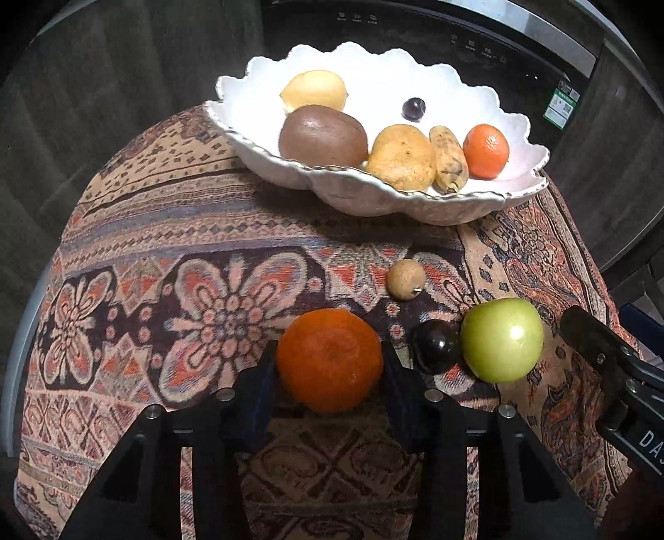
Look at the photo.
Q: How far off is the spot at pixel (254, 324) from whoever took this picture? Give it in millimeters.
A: 135 millimeters.
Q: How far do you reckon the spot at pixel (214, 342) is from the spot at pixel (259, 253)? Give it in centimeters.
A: 6.1 centimeters.
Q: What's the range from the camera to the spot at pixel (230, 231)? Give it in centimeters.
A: 16.3 centimeters.
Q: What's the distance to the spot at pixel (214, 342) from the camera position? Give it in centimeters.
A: 12.8 centimeters.
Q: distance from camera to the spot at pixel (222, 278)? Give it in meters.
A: 0.147 meters.
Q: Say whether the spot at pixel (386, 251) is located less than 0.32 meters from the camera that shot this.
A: Yes.
